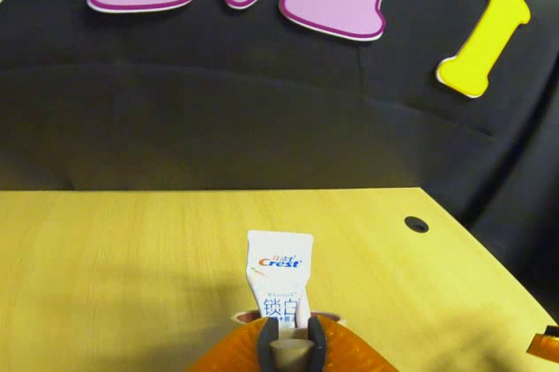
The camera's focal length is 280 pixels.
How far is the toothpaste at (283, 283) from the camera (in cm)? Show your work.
Physical size ~ 3.3 cm
Edge pixels: (248, 282), (306, 284)
Apparent size = sqrt((306 - 248)**2 + (284 - 282)**2) = 58 px
Depth = focal length * physical size / apparent size = 280 * 3.3 / 58 = 15.9 cm
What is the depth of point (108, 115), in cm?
30.1
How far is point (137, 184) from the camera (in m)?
0.415
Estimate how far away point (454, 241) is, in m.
0.516
